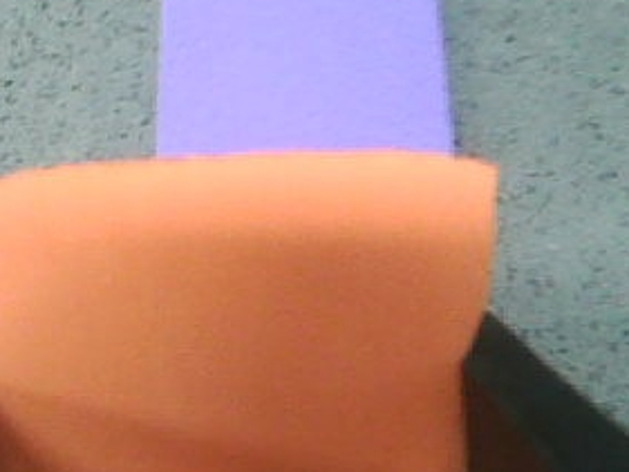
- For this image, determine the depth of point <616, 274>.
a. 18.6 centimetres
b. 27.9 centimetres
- b.
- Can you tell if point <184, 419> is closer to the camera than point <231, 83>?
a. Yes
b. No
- a.
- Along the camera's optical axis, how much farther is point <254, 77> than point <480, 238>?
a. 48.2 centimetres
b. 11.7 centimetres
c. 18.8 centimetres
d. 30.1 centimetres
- b.
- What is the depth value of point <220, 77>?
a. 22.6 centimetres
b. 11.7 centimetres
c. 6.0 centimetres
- a.
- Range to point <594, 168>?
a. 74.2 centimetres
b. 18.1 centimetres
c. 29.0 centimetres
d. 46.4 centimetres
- c.
